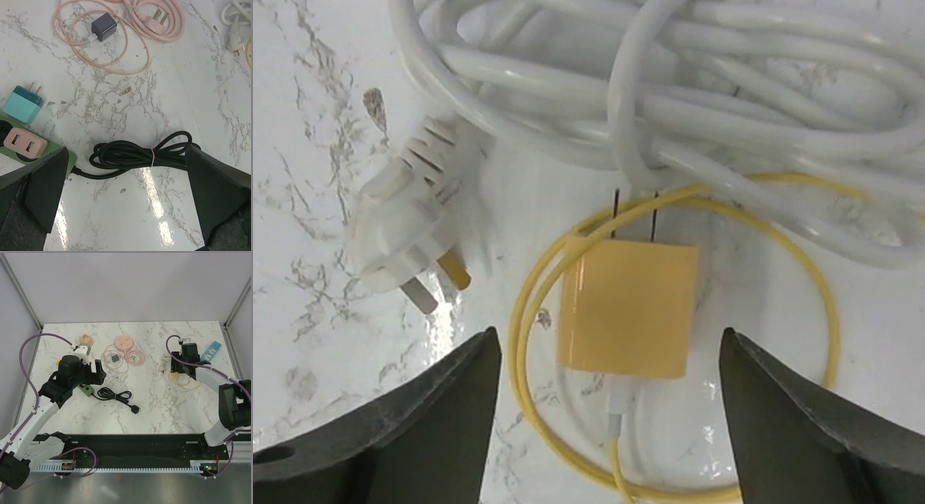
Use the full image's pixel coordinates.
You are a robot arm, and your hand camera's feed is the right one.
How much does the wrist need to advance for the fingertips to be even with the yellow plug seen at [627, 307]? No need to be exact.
2 centimeters along the approach axis.
